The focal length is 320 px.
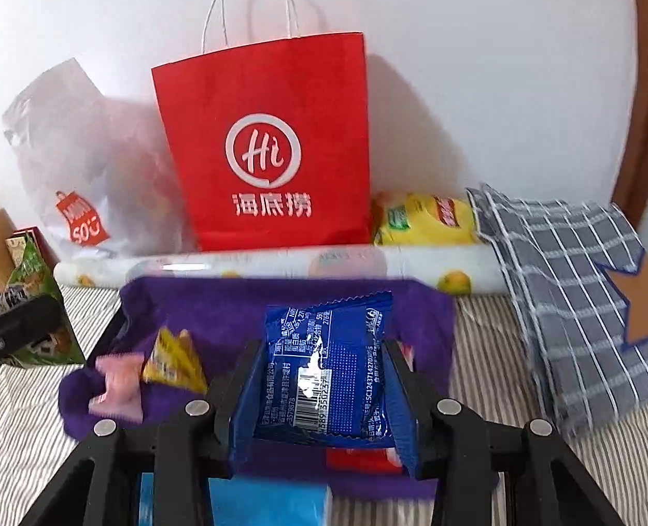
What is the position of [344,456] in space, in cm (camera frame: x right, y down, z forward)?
(1.6, 14.5, 20.6)

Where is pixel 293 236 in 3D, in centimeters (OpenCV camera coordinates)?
(-3.7, -3.2, 37.8)

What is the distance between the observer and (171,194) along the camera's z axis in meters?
0.404

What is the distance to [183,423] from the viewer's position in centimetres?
6.8

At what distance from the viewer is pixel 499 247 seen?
13.01 inches

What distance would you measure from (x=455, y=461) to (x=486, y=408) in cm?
22.7

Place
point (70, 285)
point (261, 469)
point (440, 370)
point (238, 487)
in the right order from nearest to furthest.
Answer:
point (238, 487) → point (261, 469) → point (440, 370) → point (70, 285)

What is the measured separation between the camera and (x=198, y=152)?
325 mm

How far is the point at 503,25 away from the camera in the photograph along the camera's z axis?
0.271m

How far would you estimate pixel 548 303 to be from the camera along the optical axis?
241 mm

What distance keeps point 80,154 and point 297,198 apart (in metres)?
0.278

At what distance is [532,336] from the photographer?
0.808ft

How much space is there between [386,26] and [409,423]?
405 millimetres

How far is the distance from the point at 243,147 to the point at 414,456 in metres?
0.323

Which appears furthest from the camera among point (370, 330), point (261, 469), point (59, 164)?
point (59, 164)

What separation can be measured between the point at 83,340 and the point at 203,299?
0.606 ft

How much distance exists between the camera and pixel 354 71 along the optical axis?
0.248 m

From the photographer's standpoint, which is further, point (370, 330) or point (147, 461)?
point (370, 330)

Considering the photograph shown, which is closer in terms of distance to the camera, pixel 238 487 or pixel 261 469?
pixel 238 487

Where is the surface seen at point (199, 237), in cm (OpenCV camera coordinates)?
(-16.7, -3.5, 40.4)

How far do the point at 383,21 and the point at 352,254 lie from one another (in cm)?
29.0

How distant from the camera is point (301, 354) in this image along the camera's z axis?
10.9 centimetres

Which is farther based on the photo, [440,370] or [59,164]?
[59,164]
